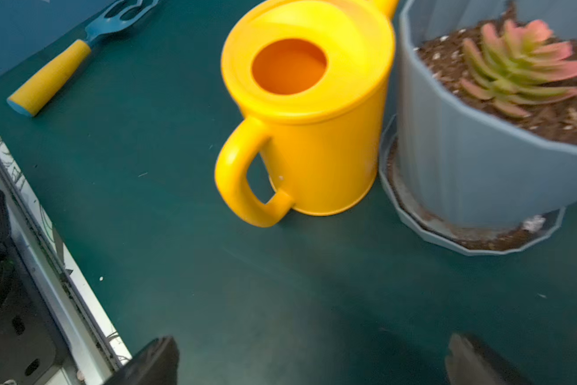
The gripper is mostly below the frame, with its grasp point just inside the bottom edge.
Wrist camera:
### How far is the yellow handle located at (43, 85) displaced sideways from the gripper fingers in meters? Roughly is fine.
left: 0.30m

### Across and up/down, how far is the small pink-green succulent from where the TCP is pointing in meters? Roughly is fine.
right: 0.12m, then up: 0.07m

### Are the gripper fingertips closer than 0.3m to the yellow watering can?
yes

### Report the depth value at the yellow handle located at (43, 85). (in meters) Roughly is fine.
0.33m

